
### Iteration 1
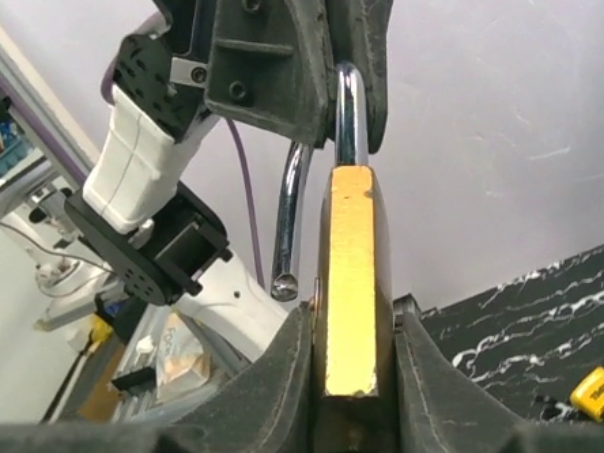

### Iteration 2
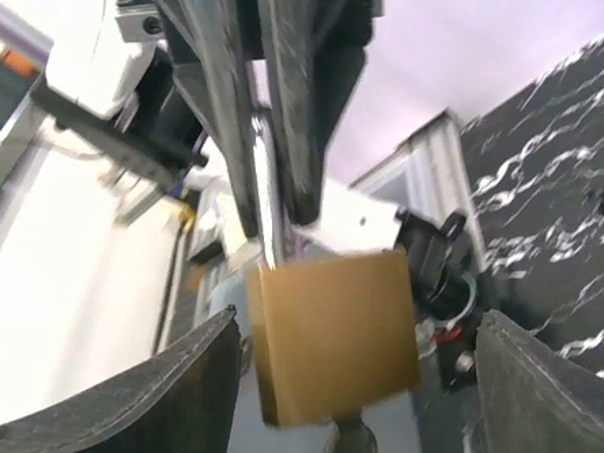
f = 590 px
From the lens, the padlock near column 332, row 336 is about 0.115 m away.
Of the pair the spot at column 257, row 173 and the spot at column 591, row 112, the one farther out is the spot at column 591, row 112.
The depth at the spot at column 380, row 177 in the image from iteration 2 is 0.915 m.
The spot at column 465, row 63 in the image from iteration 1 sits 0.722 m from the camera.
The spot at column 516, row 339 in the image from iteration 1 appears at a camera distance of 0.728 m.
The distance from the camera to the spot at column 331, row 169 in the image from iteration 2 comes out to 0.913 m.
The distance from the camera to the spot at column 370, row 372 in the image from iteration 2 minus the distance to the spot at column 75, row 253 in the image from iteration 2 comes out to -2.686 m.
